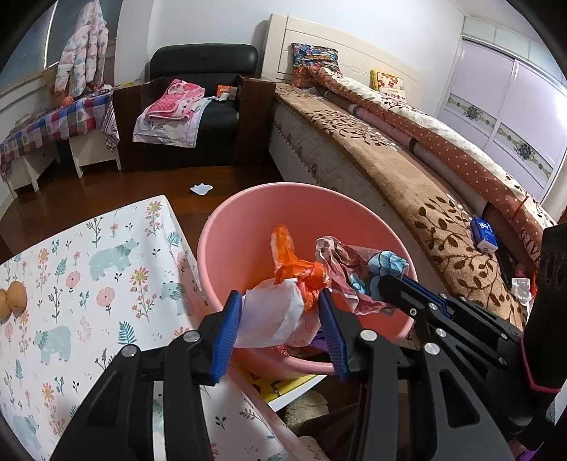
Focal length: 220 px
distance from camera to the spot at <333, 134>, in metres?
0.608
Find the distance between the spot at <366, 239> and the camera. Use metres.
0.268
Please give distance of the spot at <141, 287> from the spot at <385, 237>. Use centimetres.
27.5
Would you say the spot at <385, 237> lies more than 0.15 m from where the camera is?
Yep
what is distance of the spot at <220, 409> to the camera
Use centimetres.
11.8
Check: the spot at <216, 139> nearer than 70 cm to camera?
Nope
